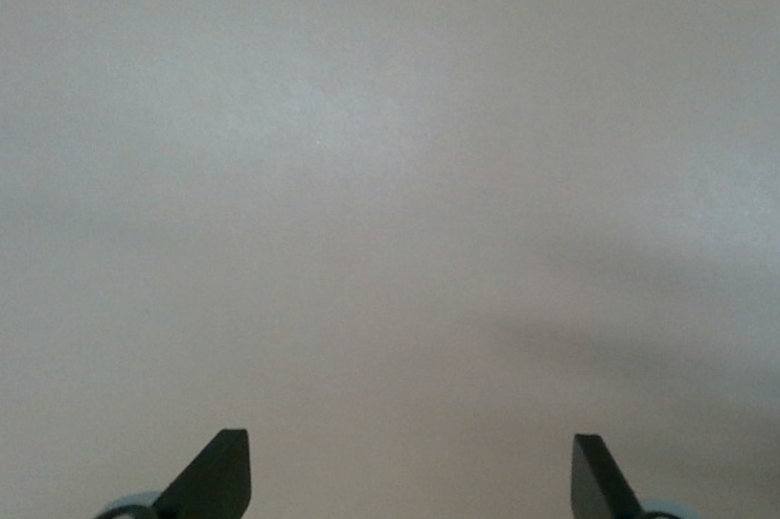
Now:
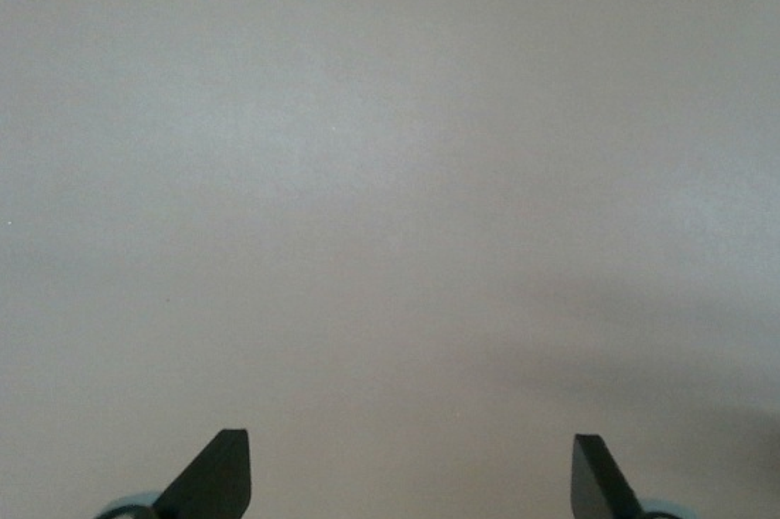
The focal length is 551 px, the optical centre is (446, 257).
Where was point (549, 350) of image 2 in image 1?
[545, 357]
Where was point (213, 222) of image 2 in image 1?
[206, 214]
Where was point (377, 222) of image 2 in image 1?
[372, 220]
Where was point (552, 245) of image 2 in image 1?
[553, 250]
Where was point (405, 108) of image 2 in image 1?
[405, 101]
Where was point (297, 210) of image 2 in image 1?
[292, 204]
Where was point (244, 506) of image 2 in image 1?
on the gripper
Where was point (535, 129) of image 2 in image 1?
[541, 128]
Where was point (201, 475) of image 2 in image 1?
on the gripper
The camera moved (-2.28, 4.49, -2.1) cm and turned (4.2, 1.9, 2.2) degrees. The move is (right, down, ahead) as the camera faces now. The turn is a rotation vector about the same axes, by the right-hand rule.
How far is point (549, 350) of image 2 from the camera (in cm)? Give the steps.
Same point in image 1: (545, 357)
Lens distortion: small
Without the rotation = (545, 357) rotated by (-4.2, -1.9, -2.2) degrees = (532, 395)
Disparity in y = 395 - 350 = 45 px
Pixels from centre = 395 - 257 = 138 px
Depth = (focal length · move down - pixels from centre · move ahead) / disparity = (551 · 4.49 - 138 · (-2.1)) / 45 = (2473.99 - (-289.8)) / 45 = 2763.79 / 45 = 61.4 cm
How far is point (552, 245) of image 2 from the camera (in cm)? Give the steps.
Same point in image 1: (553, 250)
Lens distortion: small
Without the rotation = (553, 250) rotated by (-4.2, -1.9, -2.2) degrees = (535, 287)
Disparity in y = 287 - 245 = 42 px
Pixels from centre = 287 - 257 = 30 px
Depth = (focal length · move down - pixels from centre · move ahead) / disparity = (551 · 4.49 - 30 · (-2.1)) / 42 = (2473.99 - (-63)) / 42 = 2536.99 / 42 = 60.4 cm
